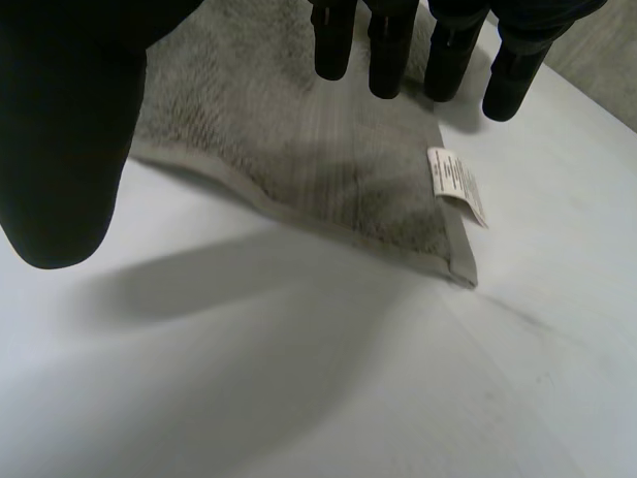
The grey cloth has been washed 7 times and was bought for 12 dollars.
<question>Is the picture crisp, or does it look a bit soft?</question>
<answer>It looks a bit soft and grainy, with fine details blurred.</answer>
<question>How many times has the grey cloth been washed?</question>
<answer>The grey cloth has been washed 7 times.</answer>
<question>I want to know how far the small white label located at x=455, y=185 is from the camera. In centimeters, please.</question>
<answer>23.1 centimeters.</answer>
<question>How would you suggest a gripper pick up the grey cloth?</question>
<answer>Pinch a corner and lift gently.</answer>
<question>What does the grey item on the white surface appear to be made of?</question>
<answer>It appears to be made of a soft, fuzzy fabric, like towelling.</answer>
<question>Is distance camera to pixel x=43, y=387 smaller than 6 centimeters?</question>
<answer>Nope.</answer>
